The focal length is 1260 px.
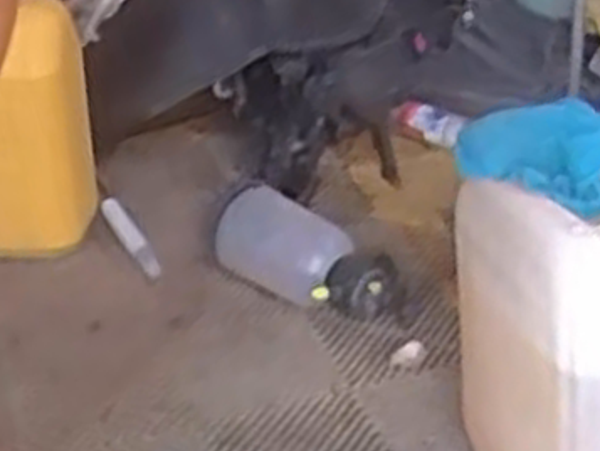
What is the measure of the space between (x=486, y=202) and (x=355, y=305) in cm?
50.1

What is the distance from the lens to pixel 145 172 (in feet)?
7.634

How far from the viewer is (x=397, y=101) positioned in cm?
222.1

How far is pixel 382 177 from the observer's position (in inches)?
83.05

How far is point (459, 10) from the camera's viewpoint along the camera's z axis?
2.343 m

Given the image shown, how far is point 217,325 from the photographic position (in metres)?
1.774

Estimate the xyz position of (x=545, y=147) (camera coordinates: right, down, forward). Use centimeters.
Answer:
(24.7, -7.8, 125.5)

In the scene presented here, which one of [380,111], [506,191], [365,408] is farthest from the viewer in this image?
[380,111]

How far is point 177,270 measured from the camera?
1.941 metres

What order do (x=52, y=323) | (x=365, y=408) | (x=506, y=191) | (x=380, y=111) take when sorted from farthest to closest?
(x=380, y=111), (x=52, y=323), (x=365, y=408), (x=506, y=191)

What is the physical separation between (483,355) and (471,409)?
0.393 ft

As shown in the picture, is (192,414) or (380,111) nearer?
(192,414)

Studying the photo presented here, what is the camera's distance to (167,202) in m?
2.256

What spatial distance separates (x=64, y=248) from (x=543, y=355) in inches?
38.22

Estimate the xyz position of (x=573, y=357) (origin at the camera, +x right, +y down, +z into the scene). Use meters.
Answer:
(0.254, 0.122, 1.167)

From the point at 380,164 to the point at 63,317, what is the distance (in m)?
0.589

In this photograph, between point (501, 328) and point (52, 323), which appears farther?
point (52, 323)

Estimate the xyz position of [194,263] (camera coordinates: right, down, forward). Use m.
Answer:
(-0.160, 0.056, 1.936)

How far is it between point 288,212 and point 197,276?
16.6cm

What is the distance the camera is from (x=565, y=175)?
1.239m

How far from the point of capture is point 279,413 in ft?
5.307

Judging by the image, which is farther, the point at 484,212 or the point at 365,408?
the point at 365,408

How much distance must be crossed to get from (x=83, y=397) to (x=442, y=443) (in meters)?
0.511
